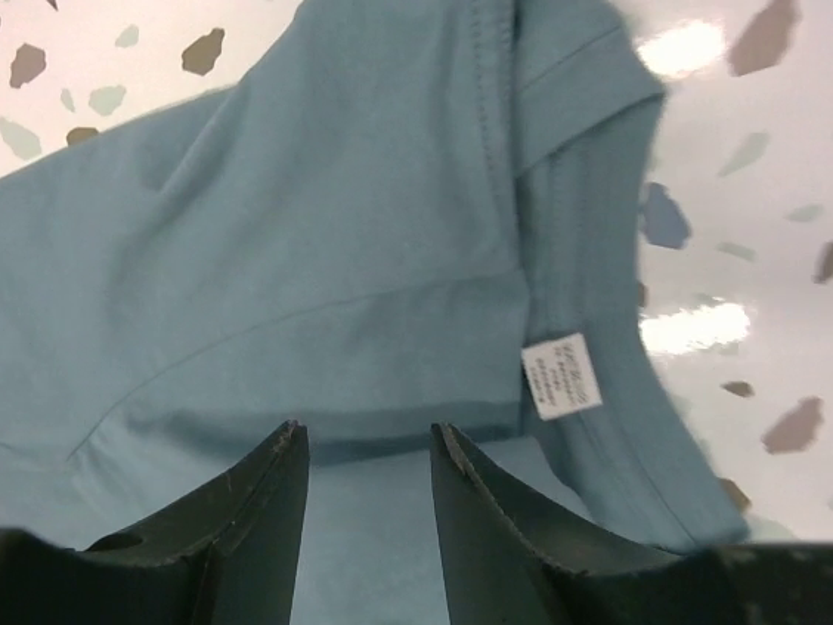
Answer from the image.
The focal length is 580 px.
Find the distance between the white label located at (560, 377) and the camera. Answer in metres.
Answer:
Roughly 0.194 metres.
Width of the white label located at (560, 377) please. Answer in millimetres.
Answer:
I'd estimate 21 millimetres.
